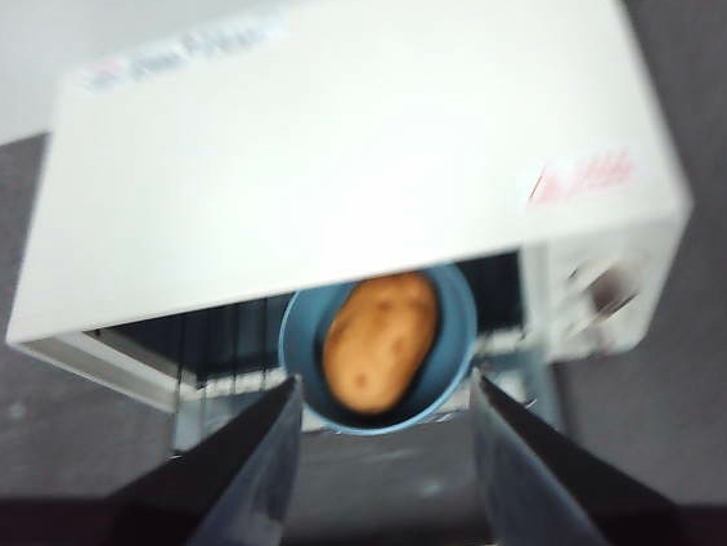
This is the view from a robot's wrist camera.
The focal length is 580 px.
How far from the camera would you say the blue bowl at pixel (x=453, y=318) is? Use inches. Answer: 14.1
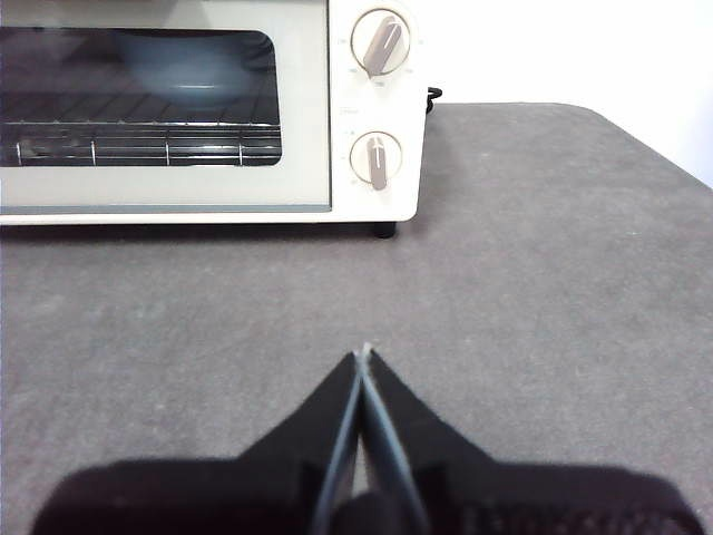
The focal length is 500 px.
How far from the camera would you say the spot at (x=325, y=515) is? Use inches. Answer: 3.0
